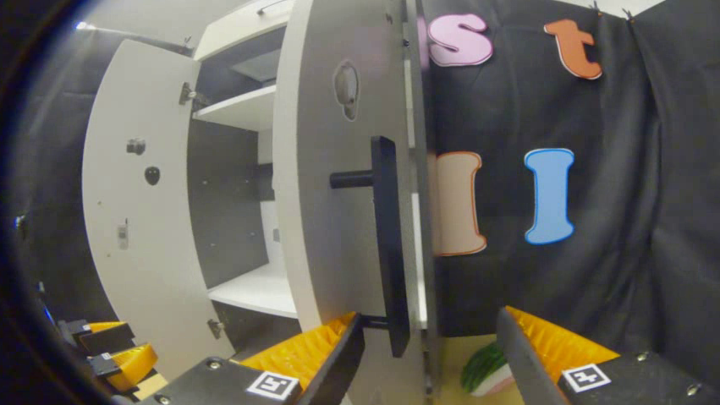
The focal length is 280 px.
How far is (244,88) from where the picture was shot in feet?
2.19

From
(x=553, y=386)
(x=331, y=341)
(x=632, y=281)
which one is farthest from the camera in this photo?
(x=632, y=281)

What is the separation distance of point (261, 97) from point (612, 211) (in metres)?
0.91

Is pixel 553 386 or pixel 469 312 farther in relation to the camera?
pixel 469 312

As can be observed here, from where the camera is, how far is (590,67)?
48.2 centimetres

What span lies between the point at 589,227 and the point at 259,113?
89.9 centimetres

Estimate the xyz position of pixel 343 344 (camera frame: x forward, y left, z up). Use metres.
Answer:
(0.113, 0.012, -0.076)

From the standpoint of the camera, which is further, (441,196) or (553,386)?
(441,196)

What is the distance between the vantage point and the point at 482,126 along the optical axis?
0.61 m

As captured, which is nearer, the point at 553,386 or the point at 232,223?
the point at 553,386

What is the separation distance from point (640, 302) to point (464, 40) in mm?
1091

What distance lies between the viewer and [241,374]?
0.07 metres

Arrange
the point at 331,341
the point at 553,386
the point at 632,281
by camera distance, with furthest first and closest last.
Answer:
the point at 632,281 → the point at 331,341 → the point at 553,386

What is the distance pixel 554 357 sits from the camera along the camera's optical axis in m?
0.07

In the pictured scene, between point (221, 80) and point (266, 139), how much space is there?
0.803 ft

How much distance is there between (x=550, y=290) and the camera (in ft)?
1.82

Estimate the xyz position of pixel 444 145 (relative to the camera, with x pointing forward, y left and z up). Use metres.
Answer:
(0.642, -0.209, 0.166)

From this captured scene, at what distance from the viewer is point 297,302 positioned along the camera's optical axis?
129 mm

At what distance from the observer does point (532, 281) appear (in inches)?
22.65

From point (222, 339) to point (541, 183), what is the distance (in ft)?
3.01

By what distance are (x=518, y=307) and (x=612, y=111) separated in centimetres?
71.4

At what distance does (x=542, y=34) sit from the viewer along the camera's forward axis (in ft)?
1.72

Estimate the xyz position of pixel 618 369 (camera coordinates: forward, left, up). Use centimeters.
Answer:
(4.1, -8.1, -6.7)
